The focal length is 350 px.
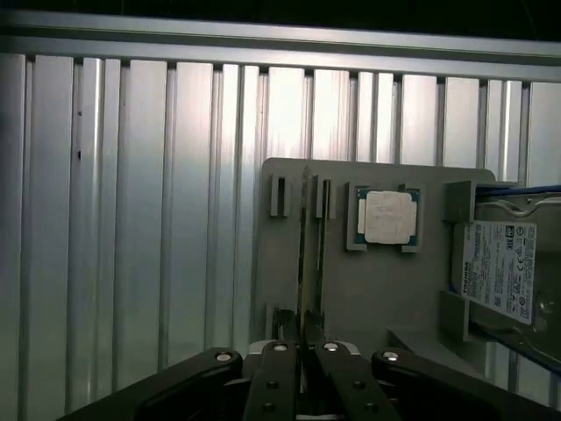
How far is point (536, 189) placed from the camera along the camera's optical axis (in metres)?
0.213

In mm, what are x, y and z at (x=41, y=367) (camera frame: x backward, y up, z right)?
(-294, -132, -205)

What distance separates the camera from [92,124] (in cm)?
29.7

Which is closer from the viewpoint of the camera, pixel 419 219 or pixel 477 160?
pixel 419 219

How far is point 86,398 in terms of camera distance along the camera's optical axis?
11.67 inches

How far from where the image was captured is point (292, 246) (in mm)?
296

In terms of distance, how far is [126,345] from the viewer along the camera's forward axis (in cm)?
29.7

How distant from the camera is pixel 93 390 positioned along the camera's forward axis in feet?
0.972

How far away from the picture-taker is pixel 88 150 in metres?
0.296

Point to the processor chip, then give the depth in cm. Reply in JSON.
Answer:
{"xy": [389, 217], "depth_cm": 28.6}

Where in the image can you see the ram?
(303, 254)

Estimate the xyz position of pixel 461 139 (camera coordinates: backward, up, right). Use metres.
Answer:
(-0.309, 0.068, 0.164)

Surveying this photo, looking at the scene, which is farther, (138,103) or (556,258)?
(138,103)

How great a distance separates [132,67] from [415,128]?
254 millimetres

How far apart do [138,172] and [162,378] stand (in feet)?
0.793

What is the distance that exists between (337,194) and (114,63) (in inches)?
8.85

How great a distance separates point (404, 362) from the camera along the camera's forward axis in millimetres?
97

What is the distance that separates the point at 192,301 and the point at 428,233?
0.214 metres

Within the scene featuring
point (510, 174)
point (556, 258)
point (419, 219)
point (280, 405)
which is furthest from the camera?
point (510, 174)
